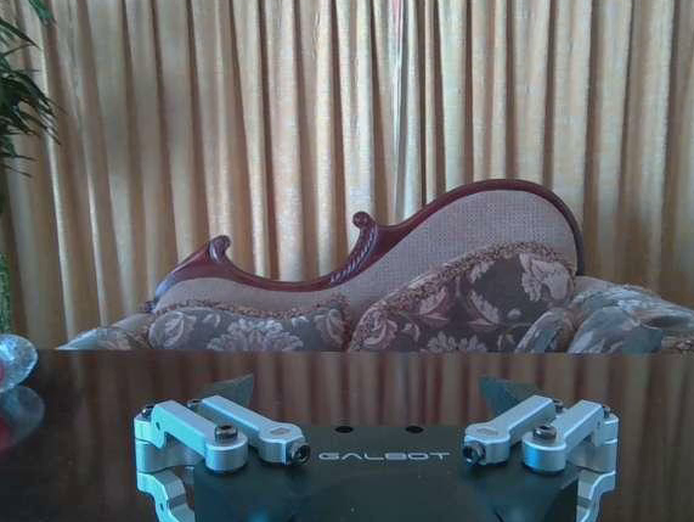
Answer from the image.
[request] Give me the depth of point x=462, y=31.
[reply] That's 7.3 ft.
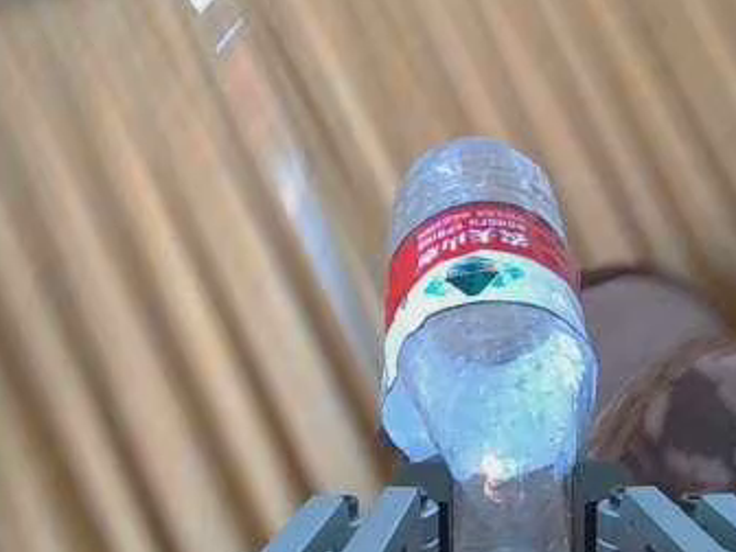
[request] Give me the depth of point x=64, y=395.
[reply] That's 5.2 ft.
